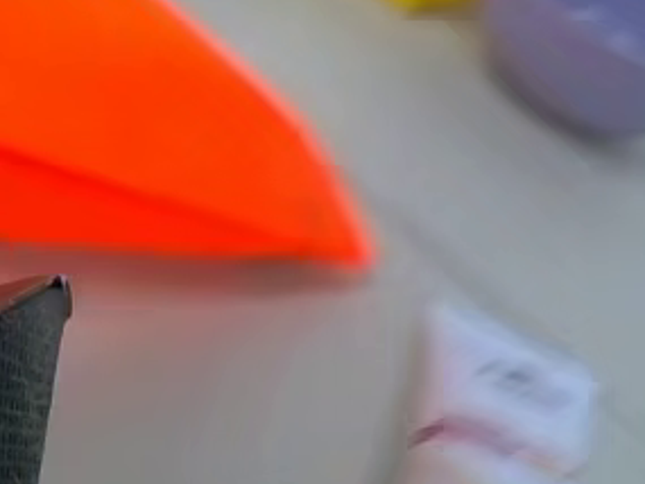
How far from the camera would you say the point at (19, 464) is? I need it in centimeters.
Looks like 8.2 cm.

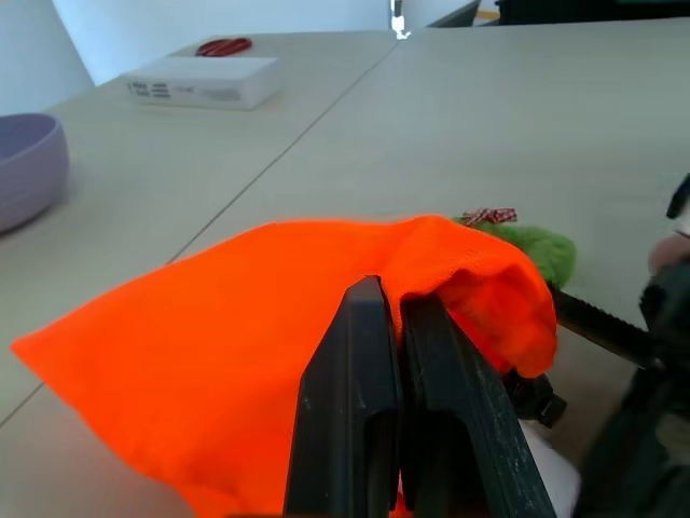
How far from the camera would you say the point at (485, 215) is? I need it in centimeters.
Looks like 22.4 cm.

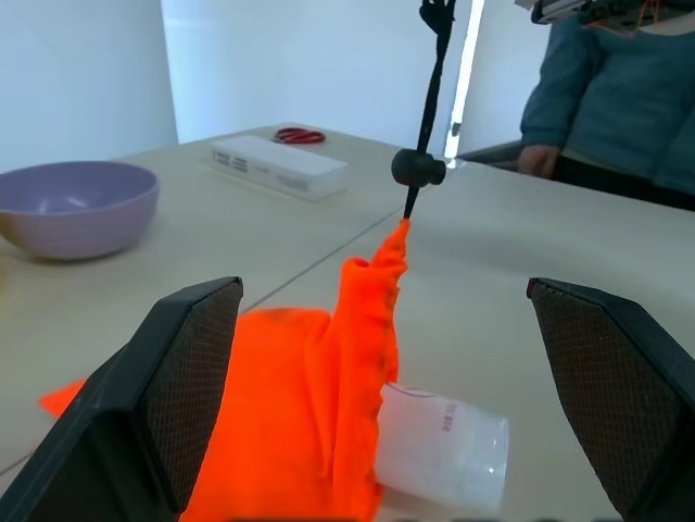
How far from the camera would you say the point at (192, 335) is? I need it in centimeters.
Looks like 7.3 cm.

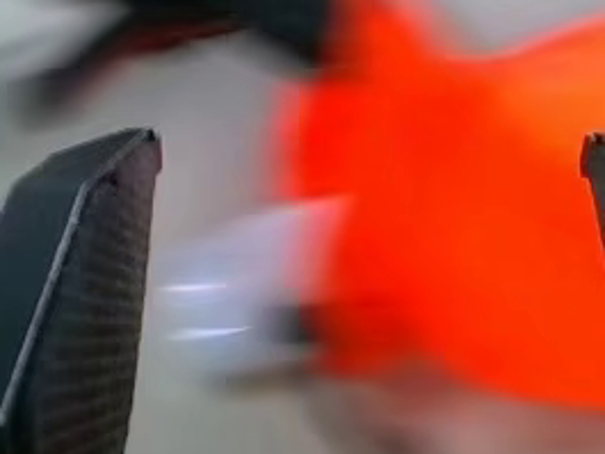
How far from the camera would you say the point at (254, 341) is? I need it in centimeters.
Looks like 27.8 cm.

